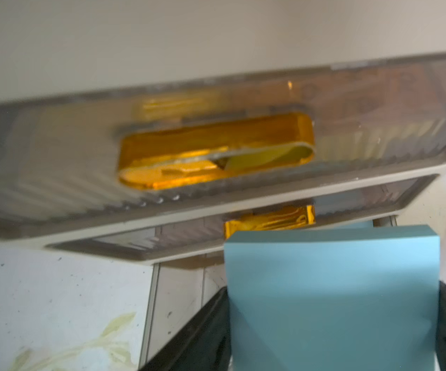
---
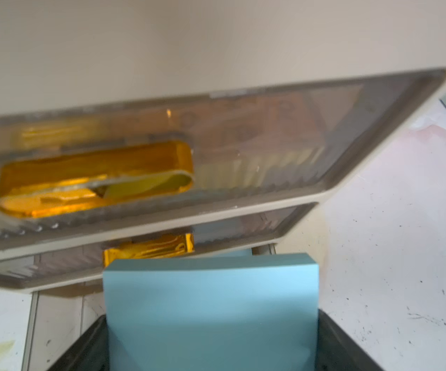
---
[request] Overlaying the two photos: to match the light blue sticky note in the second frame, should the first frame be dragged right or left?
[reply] Left
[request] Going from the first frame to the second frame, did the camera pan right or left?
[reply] Right
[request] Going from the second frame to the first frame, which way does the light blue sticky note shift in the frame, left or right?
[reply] Right
